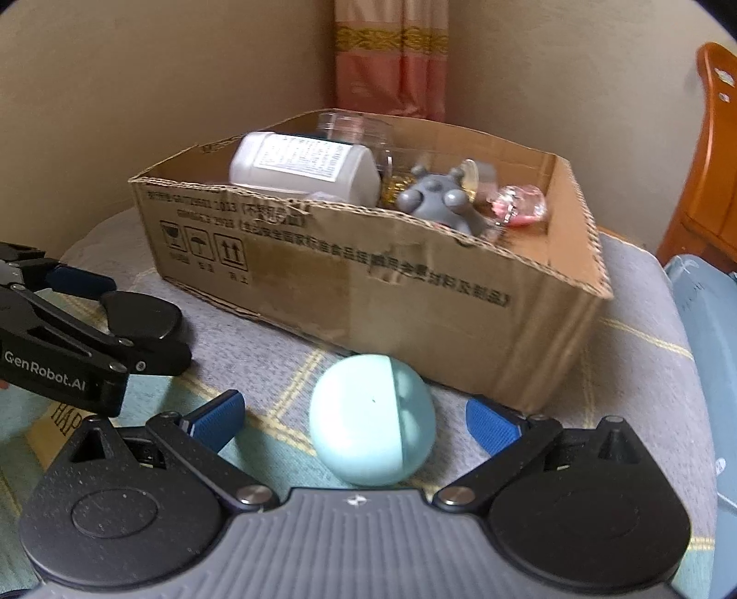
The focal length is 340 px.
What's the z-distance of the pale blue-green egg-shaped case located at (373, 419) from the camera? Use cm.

Maybe 12.3 centimetres.

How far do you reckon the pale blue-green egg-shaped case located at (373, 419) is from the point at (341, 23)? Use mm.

I get 713 millimetres.

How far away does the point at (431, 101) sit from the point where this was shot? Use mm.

Its depth is about 618 millimetres.

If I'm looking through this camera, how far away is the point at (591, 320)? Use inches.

Depth: 3.8 inches.

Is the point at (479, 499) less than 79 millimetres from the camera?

yes

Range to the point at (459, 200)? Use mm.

The camera is 180 millimetres from the point at (459, 200).

